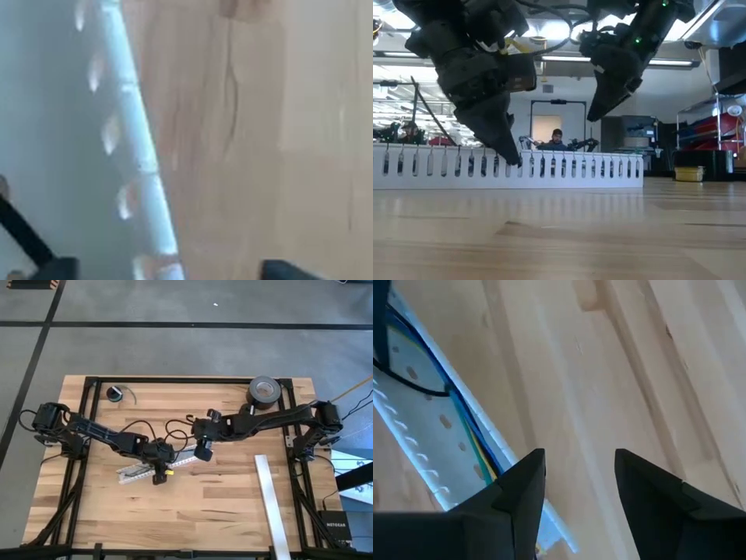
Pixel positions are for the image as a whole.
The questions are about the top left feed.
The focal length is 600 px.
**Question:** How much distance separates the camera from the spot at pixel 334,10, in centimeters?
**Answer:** 16.8 centimeters

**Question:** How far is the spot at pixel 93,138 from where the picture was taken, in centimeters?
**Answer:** 14.0 centimeters

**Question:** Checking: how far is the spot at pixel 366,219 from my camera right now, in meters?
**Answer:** 0.153 meters

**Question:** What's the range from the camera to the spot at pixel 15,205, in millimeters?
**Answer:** 131 millimeters

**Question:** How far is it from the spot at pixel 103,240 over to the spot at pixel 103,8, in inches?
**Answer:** 2.2 inches

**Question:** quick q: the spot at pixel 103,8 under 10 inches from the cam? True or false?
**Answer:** True

